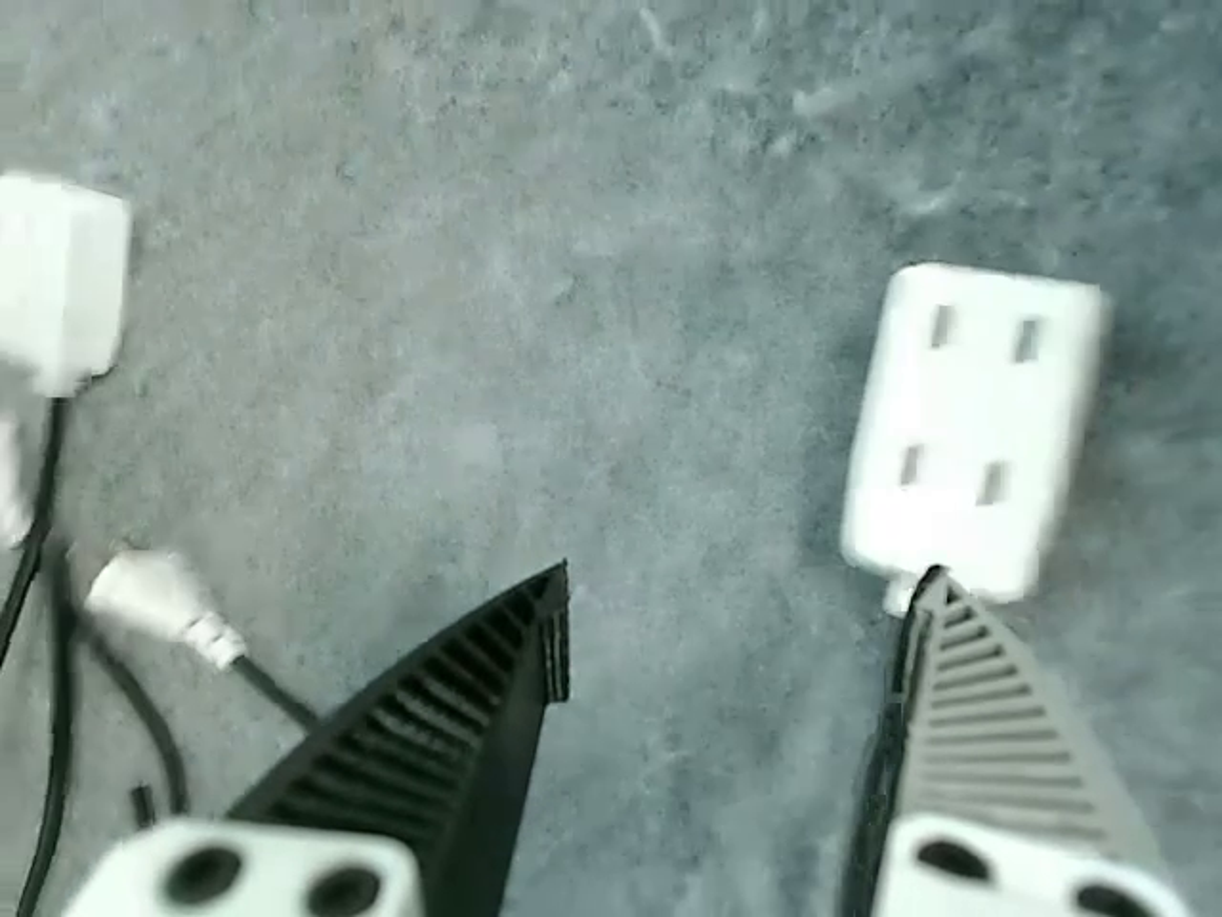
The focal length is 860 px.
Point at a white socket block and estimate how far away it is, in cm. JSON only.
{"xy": [65, 234], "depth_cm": 21.6}
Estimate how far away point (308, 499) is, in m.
0.21
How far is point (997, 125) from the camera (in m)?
0.14
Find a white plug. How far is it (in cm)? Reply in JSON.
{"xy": [146, 591], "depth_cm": 24.1}
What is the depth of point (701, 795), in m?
0.17
